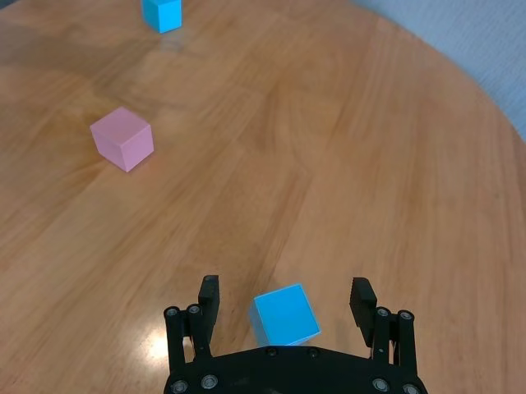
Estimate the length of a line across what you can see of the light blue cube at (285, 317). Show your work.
True size ~ 3.7 cm
Endpoints: (253, 328), (310, 309)
Apparent size = sqrt((310 - 253)**2 + (328 - 309)**2) = 60 px
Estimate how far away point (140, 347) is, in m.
0.187
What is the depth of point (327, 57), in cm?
39.5
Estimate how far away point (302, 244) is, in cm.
24.5
